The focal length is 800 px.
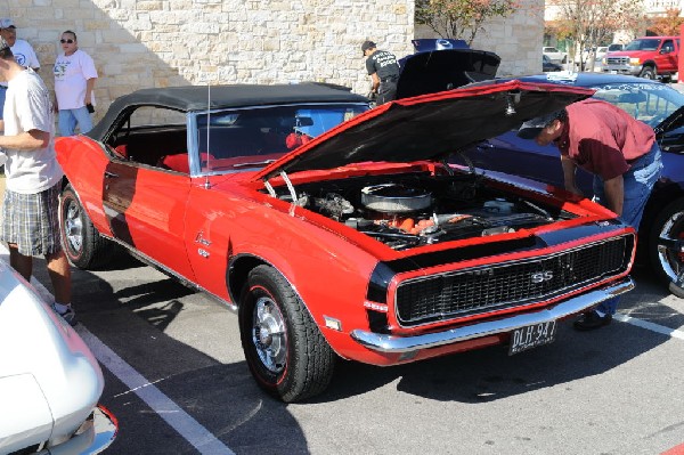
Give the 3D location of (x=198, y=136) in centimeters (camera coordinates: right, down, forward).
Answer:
(-89, -57, 497)

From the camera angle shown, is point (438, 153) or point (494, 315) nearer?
point (494, 315)

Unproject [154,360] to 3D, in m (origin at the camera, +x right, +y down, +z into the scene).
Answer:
(-1.11, 0.79, 4.70)

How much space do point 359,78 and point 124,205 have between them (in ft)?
36.8

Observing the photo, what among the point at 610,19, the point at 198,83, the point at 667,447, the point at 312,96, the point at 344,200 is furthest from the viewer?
the point at 610,19

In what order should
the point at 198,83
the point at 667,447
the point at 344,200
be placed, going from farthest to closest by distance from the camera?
the point at 198,83 → the point at 344,200 → the point at 667,447

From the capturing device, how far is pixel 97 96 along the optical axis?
1362cm

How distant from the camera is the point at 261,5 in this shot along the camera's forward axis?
48.6 ft

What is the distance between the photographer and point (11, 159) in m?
4.76

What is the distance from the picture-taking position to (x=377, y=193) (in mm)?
4629

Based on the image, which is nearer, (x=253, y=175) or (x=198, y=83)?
(x=253, y=175)

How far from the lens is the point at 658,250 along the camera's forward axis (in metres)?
5.71

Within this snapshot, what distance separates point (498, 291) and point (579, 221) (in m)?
0.76

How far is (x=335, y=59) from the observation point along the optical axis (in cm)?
1574

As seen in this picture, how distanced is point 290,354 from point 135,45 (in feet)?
36.6

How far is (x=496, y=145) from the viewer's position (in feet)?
21.9

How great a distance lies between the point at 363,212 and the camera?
15.1 feet

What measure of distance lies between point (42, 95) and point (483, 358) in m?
3.02

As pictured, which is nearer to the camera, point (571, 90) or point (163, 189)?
point (571, 90)

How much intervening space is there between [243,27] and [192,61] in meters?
1.19

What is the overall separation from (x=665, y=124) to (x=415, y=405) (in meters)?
3.29

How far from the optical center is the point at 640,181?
16.6 ft

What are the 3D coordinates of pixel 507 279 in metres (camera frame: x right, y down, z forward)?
(0.80, 0.25, 3.83)
